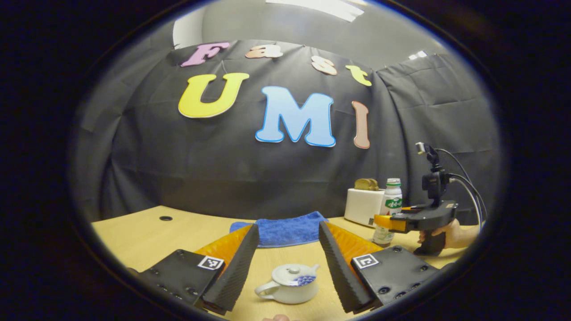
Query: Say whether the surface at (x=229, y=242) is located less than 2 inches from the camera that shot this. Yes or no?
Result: no
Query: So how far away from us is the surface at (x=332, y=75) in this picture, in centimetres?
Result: 71.9 centimetres
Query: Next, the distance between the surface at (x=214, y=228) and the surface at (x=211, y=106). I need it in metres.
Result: 0.563 metres
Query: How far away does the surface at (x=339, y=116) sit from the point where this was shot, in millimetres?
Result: 675 millimetres
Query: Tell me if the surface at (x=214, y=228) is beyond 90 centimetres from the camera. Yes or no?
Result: no
